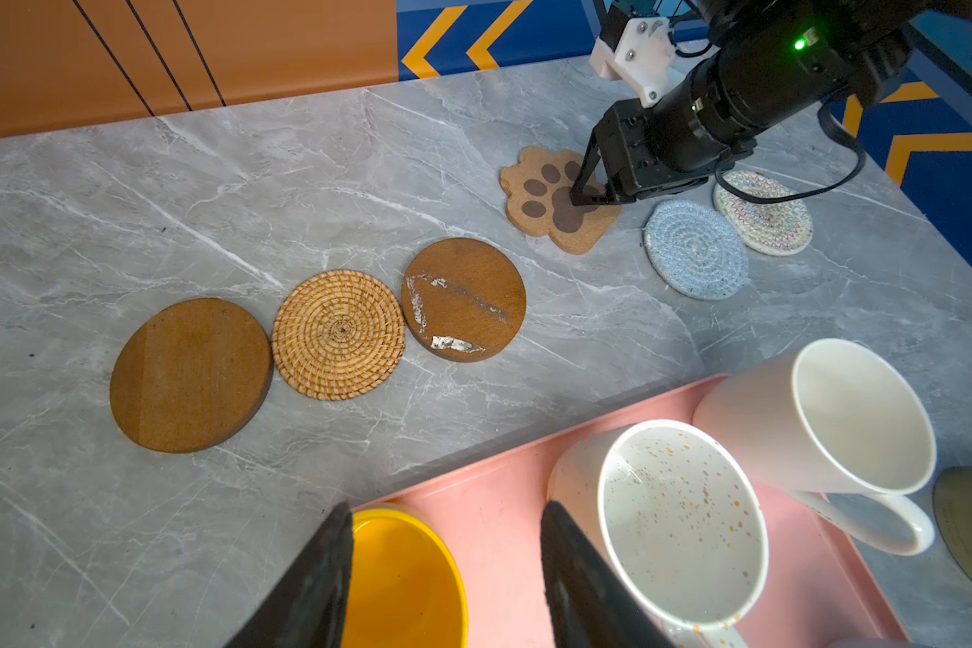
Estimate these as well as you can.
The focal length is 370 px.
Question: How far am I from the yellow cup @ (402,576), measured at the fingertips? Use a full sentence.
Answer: The straight-line distance between the gripper tips and the yellow cup @ (402,576) is 7.1 inches.

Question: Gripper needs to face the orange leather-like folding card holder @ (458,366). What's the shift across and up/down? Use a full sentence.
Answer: I don't see any orange leather-like folding card holder in this image.

